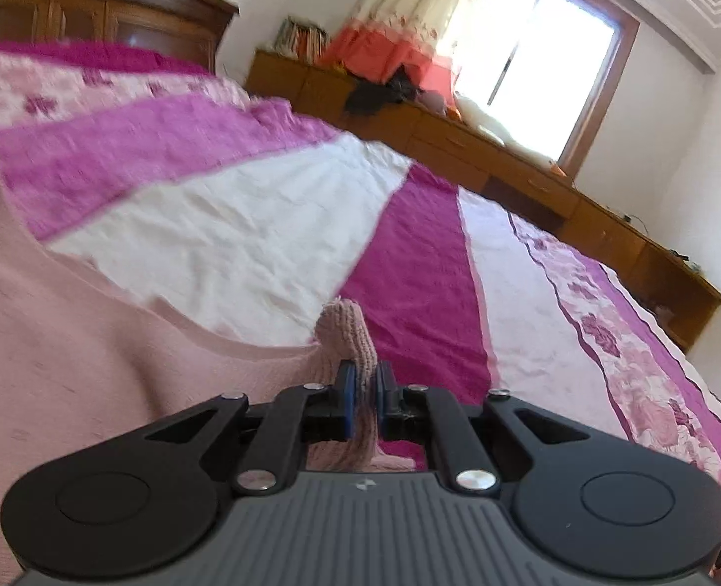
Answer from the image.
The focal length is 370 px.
camera-to-surface at (184,262) distance	34.2 centimetres
farther from viewpoint the long cabinet near (518,171) vs the striped bedspread near (418,270)	The long cabinet
the surface at (83,393) z-depth	17.8 centimetres
depth at the surface at (406,335)	37.5 centimetres
the surface at (657,319)/the surface at (99,46) farther from lens	The surface at (657,319)
distance from camera to the surface at (174,188)	43.0 centimetres
depth reading for the surface at (233,33)	170.8 centimetres
